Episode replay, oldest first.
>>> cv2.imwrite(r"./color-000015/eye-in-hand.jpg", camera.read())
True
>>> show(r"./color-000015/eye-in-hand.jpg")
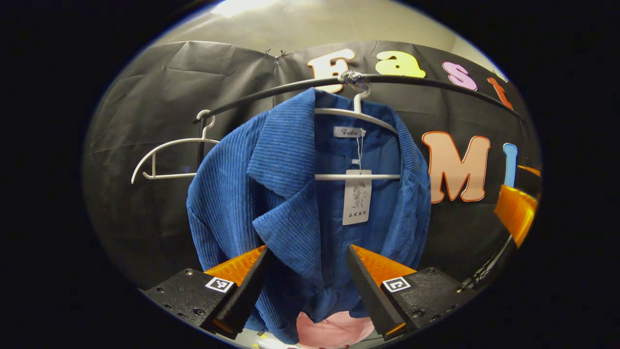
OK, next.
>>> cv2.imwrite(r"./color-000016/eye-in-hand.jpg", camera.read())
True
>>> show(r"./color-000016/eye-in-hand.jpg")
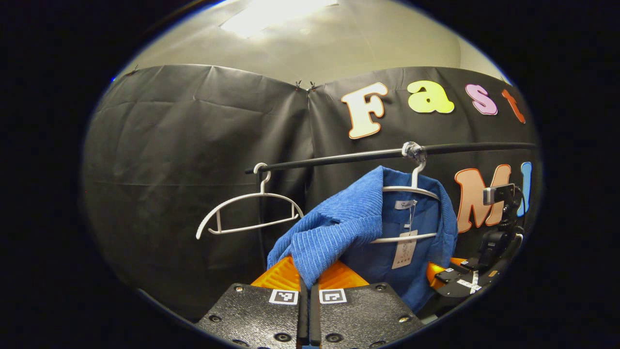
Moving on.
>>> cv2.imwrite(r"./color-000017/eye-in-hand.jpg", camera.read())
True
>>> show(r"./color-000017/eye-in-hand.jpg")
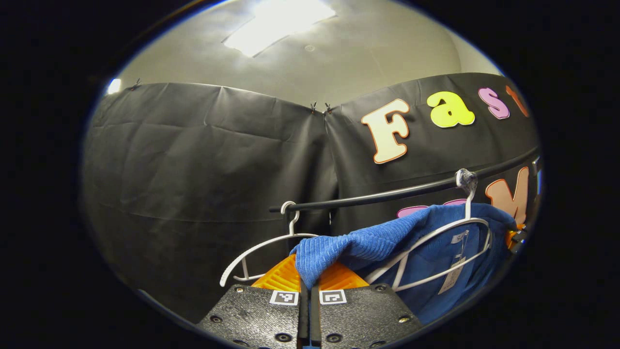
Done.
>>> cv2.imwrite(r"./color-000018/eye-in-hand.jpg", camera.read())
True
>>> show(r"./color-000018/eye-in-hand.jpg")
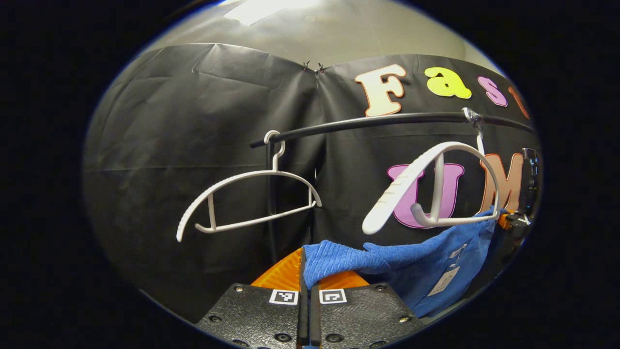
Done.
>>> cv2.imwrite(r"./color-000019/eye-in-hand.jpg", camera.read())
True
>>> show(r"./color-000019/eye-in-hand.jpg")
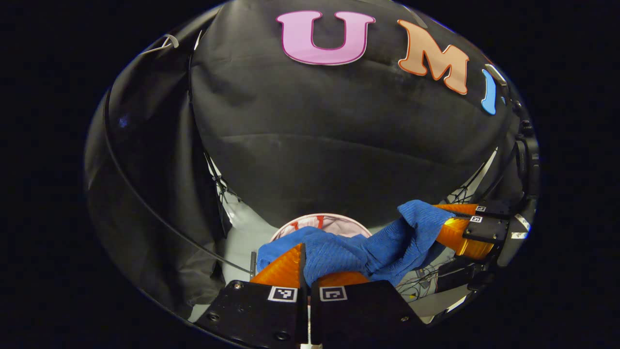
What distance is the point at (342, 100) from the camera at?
40.5 cm.
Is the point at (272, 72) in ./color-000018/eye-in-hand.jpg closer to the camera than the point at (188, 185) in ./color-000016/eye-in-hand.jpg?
No.
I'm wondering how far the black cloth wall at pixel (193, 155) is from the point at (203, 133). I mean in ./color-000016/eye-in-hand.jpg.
10.6 cm.
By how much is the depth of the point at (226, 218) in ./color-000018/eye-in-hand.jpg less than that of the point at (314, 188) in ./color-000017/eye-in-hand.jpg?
32.5 cm.
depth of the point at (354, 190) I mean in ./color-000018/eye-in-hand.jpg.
64.4 cm.
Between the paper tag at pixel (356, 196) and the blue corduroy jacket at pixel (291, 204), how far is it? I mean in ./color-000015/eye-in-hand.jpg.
11.5 cm.
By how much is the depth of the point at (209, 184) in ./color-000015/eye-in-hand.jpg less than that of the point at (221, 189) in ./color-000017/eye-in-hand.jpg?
31.4 cm.
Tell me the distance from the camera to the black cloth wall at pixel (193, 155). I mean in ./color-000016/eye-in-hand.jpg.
43.6 cm.
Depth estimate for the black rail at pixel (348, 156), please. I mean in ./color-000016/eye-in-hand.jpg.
28.5 cm.
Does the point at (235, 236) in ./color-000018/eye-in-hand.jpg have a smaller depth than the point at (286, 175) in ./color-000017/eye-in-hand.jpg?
Yes.
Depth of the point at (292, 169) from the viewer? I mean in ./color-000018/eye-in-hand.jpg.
60.9 cm.
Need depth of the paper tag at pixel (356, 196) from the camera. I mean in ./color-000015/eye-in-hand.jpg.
20.8 cm.
